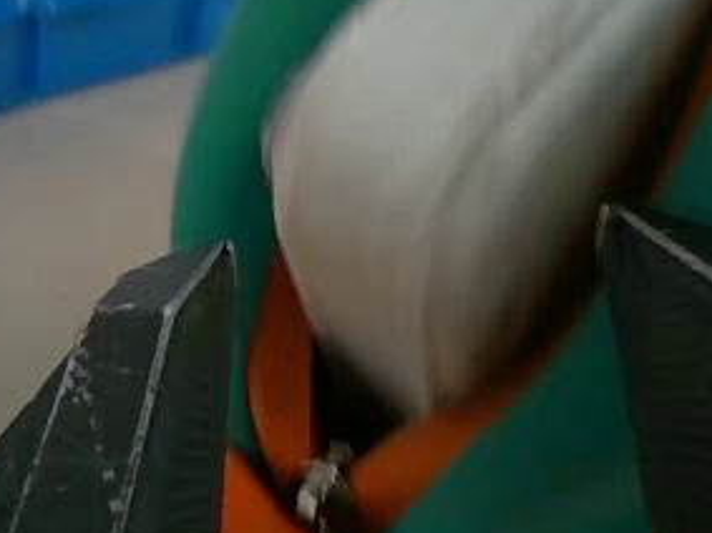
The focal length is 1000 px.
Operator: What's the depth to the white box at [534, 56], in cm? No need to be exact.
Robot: 9
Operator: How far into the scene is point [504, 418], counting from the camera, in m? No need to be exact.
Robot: 0.10
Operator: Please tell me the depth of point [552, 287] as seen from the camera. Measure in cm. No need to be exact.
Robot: 10
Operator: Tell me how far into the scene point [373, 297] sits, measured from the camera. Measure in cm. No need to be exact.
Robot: 10
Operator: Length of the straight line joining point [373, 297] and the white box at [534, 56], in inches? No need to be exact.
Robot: 1
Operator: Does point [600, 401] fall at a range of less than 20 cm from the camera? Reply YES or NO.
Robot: YES
